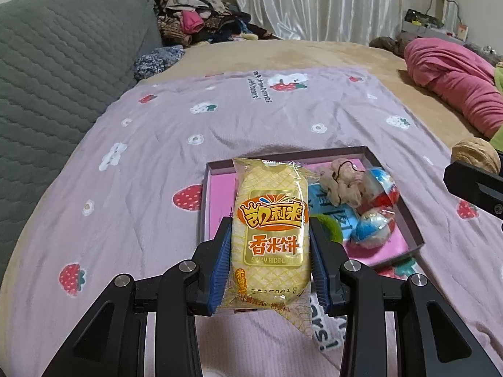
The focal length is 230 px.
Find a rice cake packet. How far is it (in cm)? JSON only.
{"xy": [270, 236], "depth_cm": 10.2}
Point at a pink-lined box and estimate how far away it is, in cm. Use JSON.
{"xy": [394, 243], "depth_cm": 28.5}
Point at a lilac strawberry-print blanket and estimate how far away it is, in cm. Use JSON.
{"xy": [239, 119], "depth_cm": 52.2}
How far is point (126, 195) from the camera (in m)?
0.349
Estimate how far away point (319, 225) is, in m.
0.111
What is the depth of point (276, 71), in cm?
78.3
